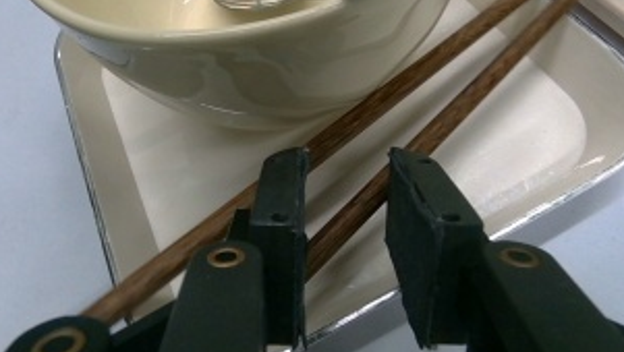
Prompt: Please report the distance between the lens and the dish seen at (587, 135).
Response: Approximately 13.2 cm.

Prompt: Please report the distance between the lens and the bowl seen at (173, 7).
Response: Approximately 15.4 cm.

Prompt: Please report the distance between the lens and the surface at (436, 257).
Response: Approximately 7.2 cm.

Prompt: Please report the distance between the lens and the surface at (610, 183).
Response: Approximately 12.8 cm.

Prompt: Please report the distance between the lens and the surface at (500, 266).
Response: Approximately 6.6 cm.

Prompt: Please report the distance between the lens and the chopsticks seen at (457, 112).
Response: Approximately 13.2 cm.

